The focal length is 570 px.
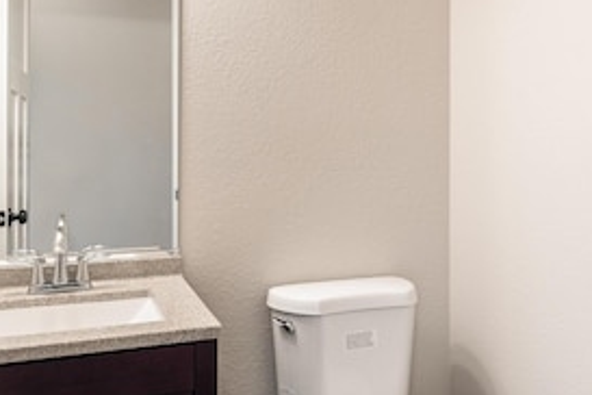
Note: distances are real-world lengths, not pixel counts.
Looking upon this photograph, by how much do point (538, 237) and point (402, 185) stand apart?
47cm

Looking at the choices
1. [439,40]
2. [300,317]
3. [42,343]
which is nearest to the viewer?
[42,343]

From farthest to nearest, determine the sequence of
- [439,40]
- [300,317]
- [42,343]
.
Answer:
[439,40] > [300,317] > [42,343]

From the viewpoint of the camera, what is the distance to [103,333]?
1.22m

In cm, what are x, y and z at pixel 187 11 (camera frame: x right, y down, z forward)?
(-32, -55, 164)

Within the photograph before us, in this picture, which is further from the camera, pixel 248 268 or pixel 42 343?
pixel 248 268

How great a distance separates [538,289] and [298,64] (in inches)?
37.6

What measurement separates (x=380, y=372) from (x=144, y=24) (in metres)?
1.22

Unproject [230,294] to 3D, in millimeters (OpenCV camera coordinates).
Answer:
(-198, 282, 1747)

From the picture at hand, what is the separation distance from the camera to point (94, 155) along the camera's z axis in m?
1.68

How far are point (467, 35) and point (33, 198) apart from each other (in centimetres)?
144

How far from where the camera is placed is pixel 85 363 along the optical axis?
1.20 meters

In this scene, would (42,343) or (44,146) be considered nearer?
(42,343)

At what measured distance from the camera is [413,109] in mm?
1920

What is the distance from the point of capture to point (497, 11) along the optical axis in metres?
1.71

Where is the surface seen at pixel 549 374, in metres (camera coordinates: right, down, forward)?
(0.68, 0.47, 1.60)

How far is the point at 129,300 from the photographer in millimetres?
1536

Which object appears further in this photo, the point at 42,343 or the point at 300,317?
the point at 300,317

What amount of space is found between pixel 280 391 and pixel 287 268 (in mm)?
356

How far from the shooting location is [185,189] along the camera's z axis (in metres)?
1.69

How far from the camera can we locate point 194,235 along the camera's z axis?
171cm

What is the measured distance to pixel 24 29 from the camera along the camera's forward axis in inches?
62.6

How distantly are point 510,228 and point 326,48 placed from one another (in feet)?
2.57
